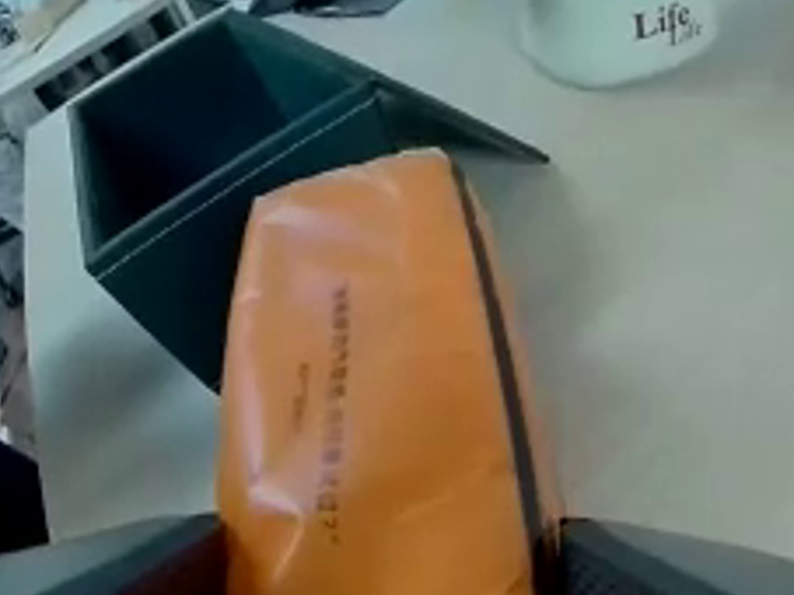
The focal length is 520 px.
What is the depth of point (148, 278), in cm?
17.9
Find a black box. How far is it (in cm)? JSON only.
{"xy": [236, 110], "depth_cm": 33.8}
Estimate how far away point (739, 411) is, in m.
0.159
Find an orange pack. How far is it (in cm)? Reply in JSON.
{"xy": [383, 484], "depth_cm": 8.0}
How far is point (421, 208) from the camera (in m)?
0.112
